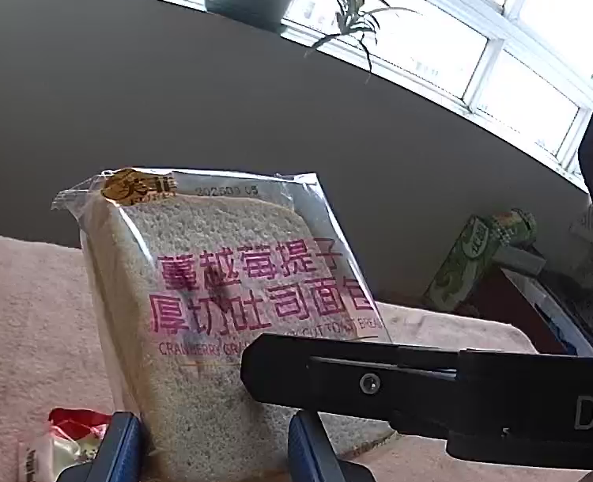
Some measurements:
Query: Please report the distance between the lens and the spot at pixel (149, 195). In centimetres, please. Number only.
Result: 15.2
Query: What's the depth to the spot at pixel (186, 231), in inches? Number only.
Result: 5.9
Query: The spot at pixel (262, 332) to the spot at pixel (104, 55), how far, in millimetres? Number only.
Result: 682
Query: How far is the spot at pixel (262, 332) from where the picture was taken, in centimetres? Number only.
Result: 13.9
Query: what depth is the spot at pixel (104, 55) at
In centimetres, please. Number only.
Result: 67.5
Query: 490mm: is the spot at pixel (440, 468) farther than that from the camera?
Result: No.
